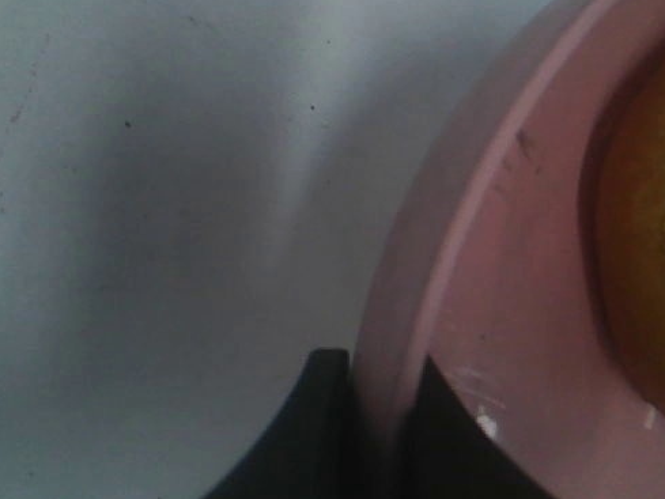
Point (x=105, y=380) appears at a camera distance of 7.4 inches.
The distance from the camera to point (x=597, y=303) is 6.6 inches.
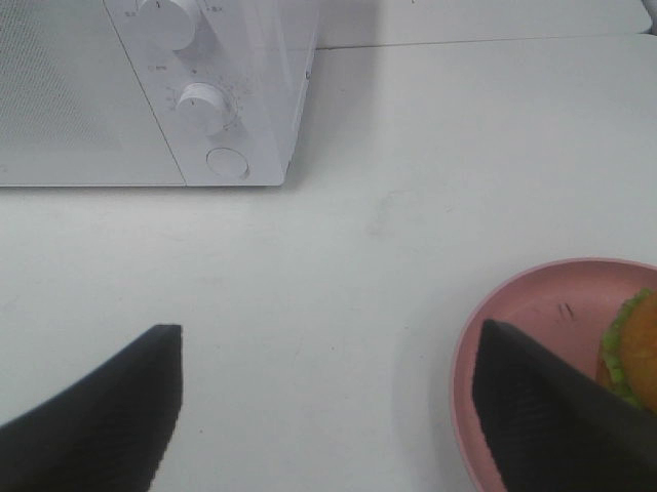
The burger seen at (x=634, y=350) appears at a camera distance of 10.5 inches.
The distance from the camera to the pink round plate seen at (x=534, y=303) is 14.2 inches.
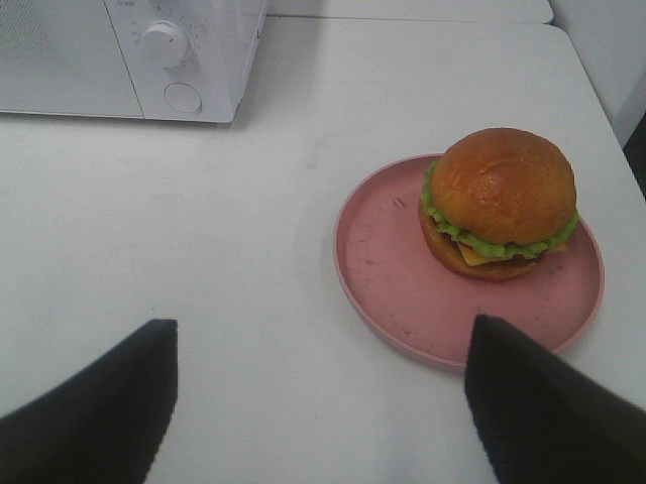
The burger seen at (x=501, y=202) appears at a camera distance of 14.1 inches.
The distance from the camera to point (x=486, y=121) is 21.5 inches.
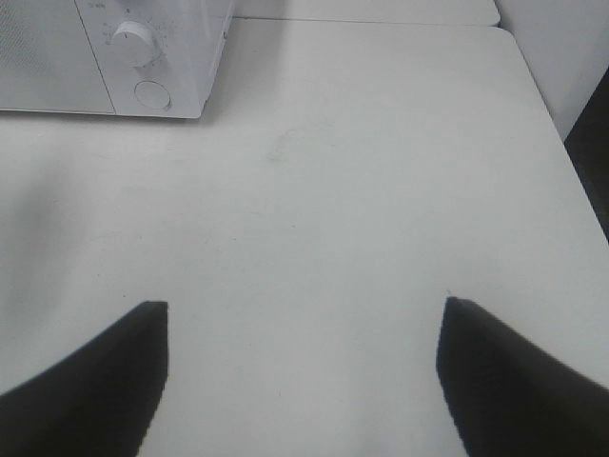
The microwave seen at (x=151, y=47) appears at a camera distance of 17.2 inches.
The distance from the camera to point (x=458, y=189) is 18.7 inches.
